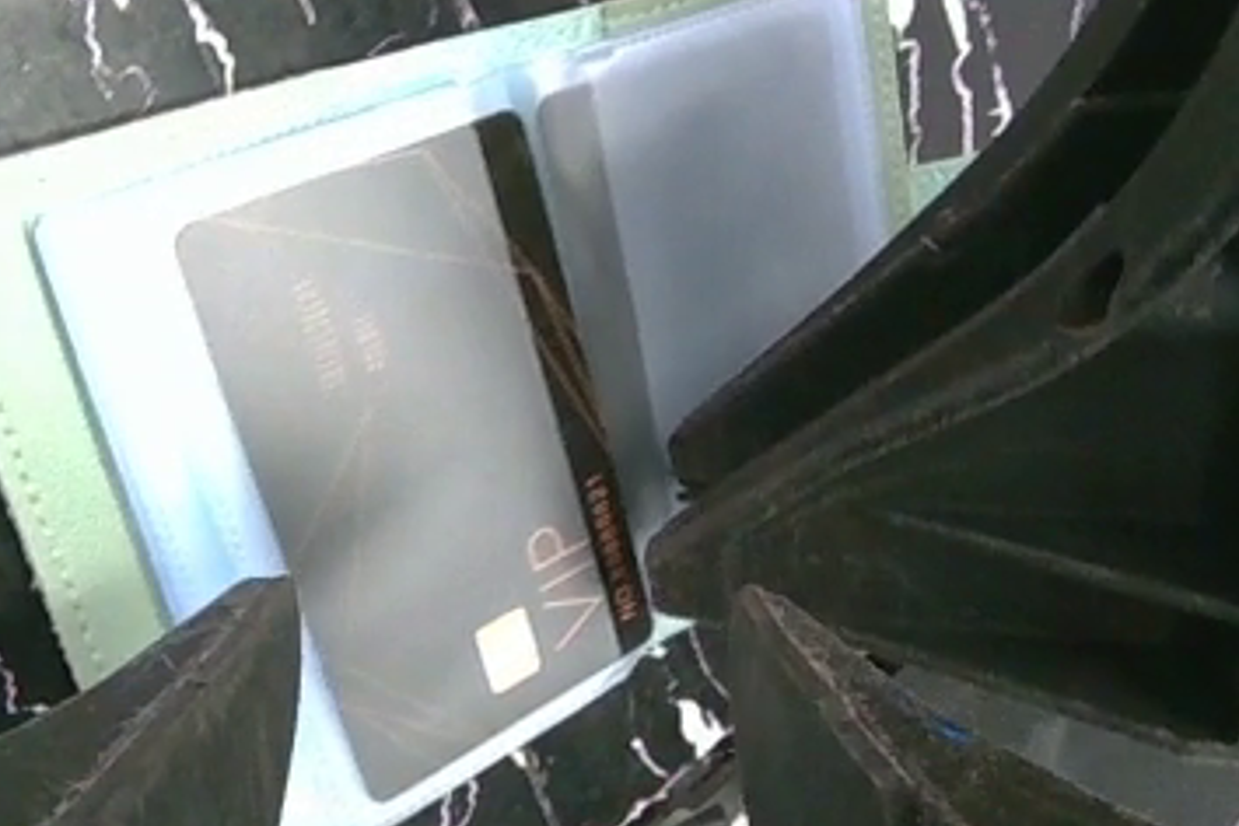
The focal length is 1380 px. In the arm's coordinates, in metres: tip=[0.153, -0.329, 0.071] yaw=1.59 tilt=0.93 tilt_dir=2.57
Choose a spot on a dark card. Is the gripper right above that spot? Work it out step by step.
Dark card: at (418, 449)
Going straight down, the gripper lands at: (317, 552)
Gap right in the picture ≈ 0.015 m
Gap up in the picture ≈ 0.013 m
Picture right, in the arm's axes = (cos(yaw), sin(yaw)) = (cos(1.59), sin(1.59)) = (-0.019, 1.000)
Picture up, in the arm's axes = (-sin(yaw), cos(yaw)) = (-1.000, -0.019)
Move = gap right × picture right + gap up × picture up = 0.015 × (-0.019, 1.000) + 0.013 × (-1.000, -0.019) = (-0.013, 0.015) m
New position = tip + move = (0.153, -0.329) + (-0.013, 0.015) = (0.140, -0.314) m
Distance to move = √((-0.013)² + 0.015²) = 0.01985 m
Lined up (within 0.02 m)? 0.01985 < 0.02, so yes
